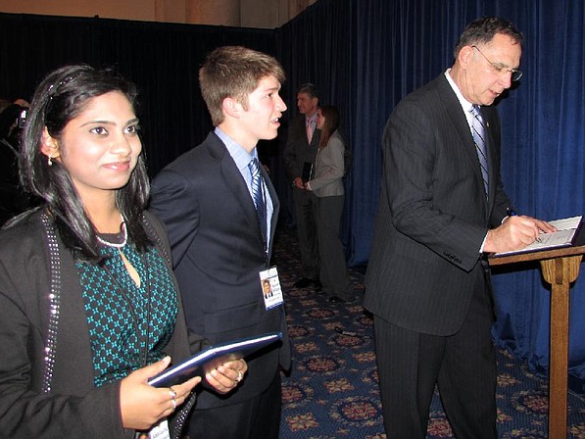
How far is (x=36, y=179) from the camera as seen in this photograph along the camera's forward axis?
1186mm

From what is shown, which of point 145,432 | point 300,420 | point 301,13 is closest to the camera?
point 145,432

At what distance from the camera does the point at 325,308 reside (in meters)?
4.98

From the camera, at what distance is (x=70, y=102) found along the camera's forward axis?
1.17 m

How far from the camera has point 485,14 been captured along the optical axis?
4.05m

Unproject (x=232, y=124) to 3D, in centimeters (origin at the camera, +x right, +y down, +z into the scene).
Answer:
(-20, -31, 180)

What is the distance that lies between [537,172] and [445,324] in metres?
2.06

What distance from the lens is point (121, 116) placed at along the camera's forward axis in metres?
1.23

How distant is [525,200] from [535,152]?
34 cm

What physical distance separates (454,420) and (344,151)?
10.4 feet

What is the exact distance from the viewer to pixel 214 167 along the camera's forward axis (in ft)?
5.59

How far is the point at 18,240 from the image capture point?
3.56 ft

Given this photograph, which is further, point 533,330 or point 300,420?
point 533,330

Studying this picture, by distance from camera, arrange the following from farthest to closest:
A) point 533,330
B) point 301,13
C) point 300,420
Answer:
1. point 301,13
2. point 533,330
3. point 300,420

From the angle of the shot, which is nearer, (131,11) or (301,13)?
(301,13)

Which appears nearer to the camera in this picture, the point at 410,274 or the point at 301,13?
the point at 410,274

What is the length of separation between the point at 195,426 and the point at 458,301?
41.7 inches

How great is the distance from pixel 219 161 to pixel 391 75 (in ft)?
14.5

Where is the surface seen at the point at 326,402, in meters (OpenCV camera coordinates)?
(0.20, 1.09, 3.26)

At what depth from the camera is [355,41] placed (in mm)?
6634

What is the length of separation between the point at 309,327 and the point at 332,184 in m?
1.33

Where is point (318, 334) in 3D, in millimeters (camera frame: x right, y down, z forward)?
(212, 921, 4367)

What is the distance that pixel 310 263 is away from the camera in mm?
5649
